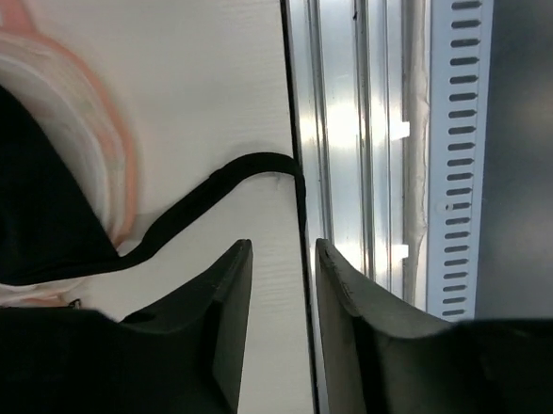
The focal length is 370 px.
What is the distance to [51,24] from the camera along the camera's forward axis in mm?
221

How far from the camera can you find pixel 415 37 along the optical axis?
22.8 cm

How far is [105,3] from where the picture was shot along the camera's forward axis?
21.9cm

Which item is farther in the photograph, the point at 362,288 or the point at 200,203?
the point at 200,203

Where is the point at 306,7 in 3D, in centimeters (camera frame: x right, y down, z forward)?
(1.9, -12.3, 22.4)

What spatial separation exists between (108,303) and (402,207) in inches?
9.04

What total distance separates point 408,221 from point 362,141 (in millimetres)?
68

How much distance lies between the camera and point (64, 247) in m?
0.218

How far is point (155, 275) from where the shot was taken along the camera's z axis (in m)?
0.274

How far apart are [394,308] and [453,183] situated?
20.7cm

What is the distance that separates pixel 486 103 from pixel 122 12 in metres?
0.239

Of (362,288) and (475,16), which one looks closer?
(362,288)

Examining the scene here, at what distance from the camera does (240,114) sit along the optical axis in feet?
0.793

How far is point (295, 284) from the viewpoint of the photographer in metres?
0.281

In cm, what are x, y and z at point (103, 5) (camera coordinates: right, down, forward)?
(-10.5, -12.2, 21.9)

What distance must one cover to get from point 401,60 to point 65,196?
22.2 centimetres

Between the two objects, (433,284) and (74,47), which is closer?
(74,47)

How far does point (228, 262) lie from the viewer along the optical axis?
0.382 ft

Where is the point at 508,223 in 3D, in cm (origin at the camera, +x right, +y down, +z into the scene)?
(17.1, 1.2, 26.7)

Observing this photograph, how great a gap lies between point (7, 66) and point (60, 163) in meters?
0.060

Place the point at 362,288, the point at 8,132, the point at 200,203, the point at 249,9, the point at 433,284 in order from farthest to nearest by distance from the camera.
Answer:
the point at 433,284
the point at 200,203
the point at 249,9
the point at 8,132
the point at 362,288

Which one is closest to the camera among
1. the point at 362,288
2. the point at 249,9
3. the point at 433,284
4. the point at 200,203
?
the point at 362,288

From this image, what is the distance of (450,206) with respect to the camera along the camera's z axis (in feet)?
0.860
